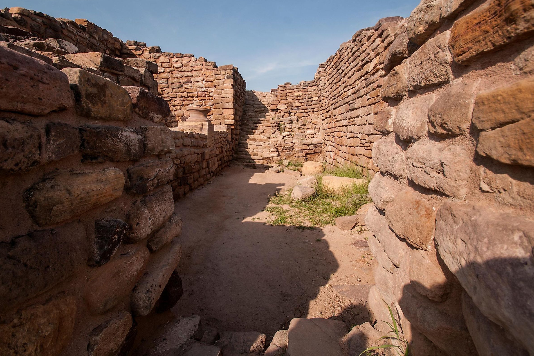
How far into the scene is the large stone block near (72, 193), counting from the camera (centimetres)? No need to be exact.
approximately 89 centimetres
